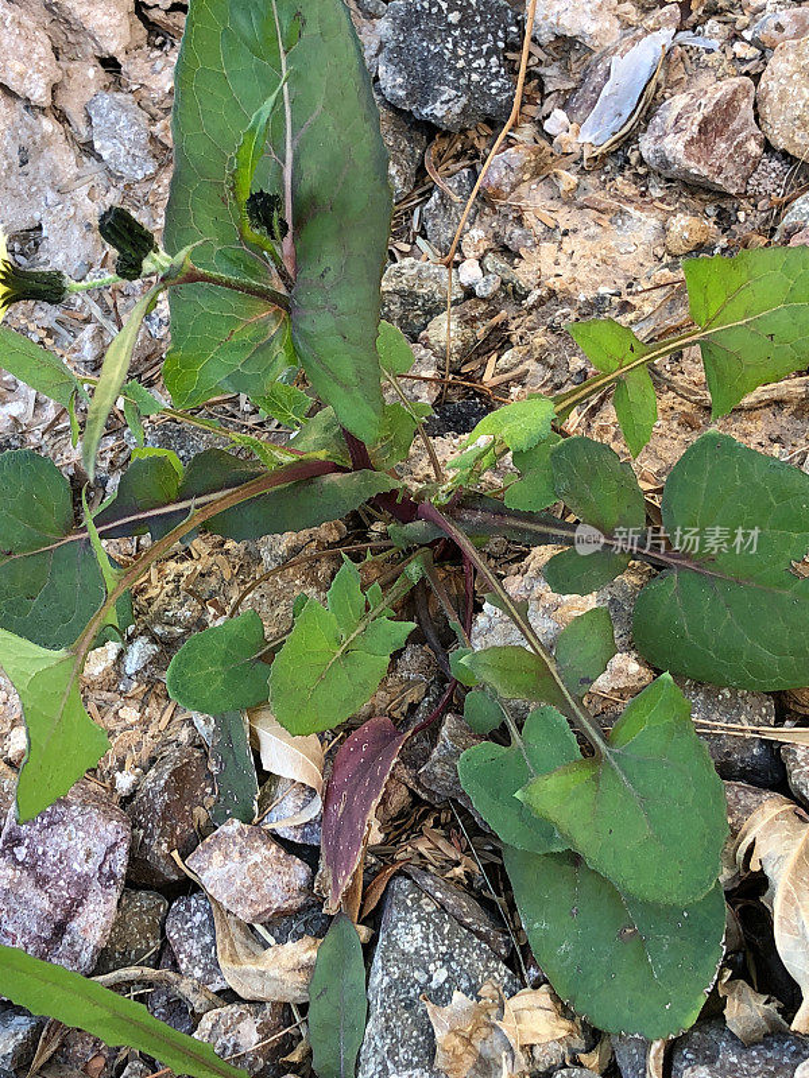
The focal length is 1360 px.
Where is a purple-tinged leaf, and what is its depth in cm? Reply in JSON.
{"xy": [355, 798], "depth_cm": 29.7}
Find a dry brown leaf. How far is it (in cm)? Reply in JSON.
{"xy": [289, 760], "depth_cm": 31.7}
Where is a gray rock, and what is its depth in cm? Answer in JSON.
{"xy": [167, 814], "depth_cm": 31.5}
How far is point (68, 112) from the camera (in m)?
0.40
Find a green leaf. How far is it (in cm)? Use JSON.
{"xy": [642, 803], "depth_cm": 26.8}
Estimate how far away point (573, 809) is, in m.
0.27
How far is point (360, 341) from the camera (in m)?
0.27
